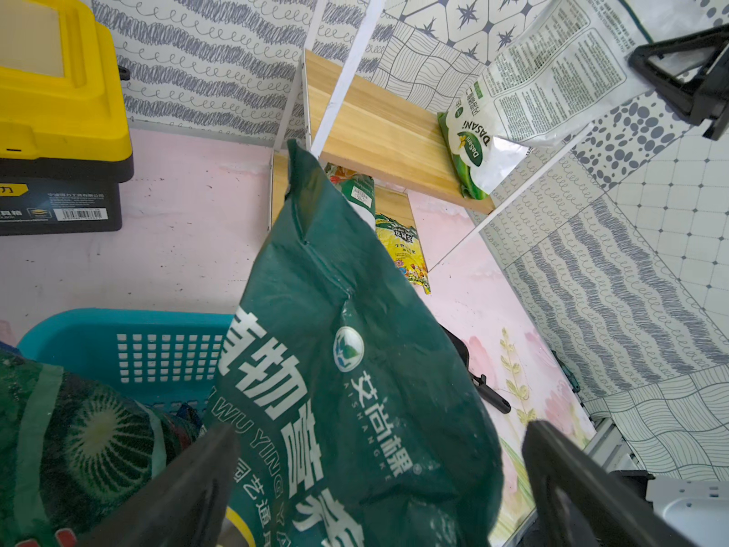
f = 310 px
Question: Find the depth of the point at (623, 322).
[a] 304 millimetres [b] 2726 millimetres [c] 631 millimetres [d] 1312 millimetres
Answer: [c] 631 millimetres

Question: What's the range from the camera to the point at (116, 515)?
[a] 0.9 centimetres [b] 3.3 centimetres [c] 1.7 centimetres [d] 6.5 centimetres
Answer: [d] 6.5 centimetres

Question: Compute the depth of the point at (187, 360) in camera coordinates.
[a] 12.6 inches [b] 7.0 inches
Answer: [a] 12.6 inches

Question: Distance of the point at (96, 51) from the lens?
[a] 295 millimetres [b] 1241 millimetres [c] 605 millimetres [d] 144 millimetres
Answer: [a] 295 millimetres

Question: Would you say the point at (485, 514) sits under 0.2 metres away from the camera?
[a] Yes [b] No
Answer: [a] Yes

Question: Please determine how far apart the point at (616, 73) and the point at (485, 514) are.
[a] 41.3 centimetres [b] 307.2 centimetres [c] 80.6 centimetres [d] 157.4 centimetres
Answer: [a] 41.3 centimetres

